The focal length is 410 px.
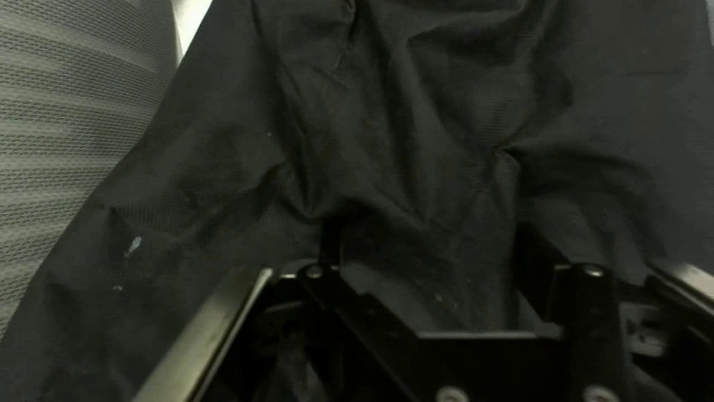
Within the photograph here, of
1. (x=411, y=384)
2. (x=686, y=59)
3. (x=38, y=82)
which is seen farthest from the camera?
(x=38, y=82)

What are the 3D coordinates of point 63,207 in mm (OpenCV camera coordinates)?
(-168, 4, 235)

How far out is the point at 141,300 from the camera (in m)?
0.161

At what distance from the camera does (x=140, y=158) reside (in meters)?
0.161

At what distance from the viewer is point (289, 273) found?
0.121 m

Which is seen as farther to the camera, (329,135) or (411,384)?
(329,135)

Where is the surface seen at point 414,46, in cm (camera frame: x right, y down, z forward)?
(2.2, -6.0, 15.8)

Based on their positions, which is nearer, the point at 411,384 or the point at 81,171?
the point at 411,384

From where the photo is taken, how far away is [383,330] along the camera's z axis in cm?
8.9

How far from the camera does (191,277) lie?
0.162 metres

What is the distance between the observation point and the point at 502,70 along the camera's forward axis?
16.4cm

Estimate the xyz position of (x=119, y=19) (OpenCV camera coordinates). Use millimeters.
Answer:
(-150, -115, 259)

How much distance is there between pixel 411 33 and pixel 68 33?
0.201 meters

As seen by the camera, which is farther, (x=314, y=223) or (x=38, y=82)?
(x=38, y=82)

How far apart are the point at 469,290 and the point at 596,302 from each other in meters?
0.067

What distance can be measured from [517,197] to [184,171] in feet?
0.435

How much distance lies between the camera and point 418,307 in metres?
0.166

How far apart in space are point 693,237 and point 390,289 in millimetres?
113

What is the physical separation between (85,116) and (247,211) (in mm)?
154

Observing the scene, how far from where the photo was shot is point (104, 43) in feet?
0.830

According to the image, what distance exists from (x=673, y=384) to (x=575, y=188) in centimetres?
7.7

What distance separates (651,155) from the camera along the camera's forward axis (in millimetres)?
154

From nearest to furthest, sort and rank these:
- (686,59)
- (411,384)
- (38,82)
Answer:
(411,384), (686,59), (38,82)
